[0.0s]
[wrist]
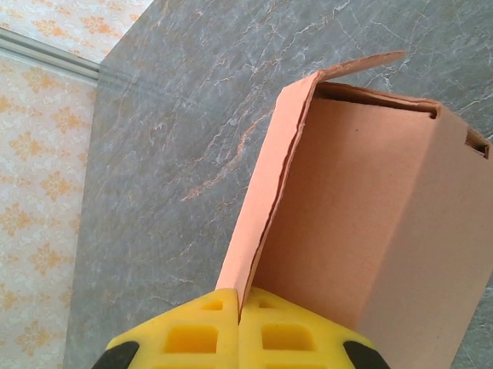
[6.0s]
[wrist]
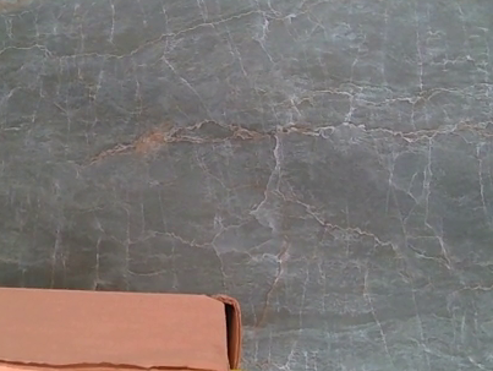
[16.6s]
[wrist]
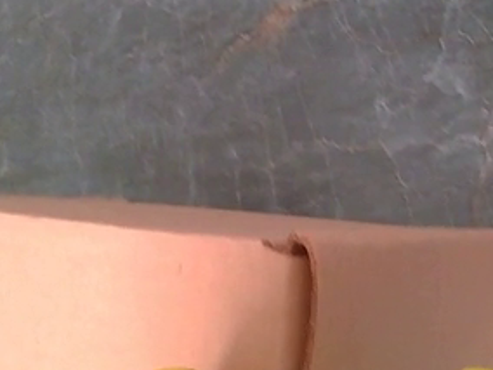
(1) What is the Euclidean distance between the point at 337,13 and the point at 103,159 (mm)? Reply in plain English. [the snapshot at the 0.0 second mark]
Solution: The direct distance between the point at 337,13 and the point at 103,159 works out to 451 millimetres.
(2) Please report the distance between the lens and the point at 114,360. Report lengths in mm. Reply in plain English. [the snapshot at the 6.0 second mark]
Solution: Measured from the camera, the point at 114,360 is 92 millimetres away.
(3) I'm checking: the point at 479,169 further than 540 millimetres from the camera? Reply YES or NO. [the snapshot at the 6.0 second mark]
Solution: NO
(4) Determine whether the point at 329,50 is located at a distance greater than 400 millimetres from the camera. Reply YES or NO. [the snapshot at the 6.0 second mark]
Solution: NO
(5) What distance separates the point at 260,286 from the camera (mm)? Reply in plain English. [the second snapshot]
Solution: The point at 260,286 has a depth from the camera of 215 millimetres.
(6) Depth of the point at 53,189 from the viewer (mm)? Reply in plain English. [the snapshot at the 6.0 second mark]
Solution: The estimated depth of the point at 53,189 from the camera is 232 millimetres.
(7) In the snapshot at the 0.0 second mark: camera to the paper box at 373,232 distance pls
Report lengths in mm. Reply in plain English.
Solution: In camera coordinates, the paper box at 373,232 has a depth of 80 millimetres.
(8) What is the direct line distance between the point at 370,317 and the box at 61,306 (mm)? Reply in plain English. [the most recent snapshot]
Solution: The distance of the point at 370,317 from the box at 61,306 is about 55 millimetres.
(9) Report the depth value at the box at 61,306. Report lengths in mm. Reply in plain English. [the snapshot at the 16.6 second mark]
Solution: The depth of the box at 61,306 is 126 millimetres.
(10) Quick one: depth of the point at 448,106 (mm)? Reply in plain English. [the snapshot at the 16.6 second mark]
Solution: Along the camera's viewing axis, the point at 448,106 is 186 millimetres out.
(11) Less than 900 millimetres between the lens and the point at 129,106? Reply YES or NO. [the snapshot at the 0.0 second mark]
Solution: YES
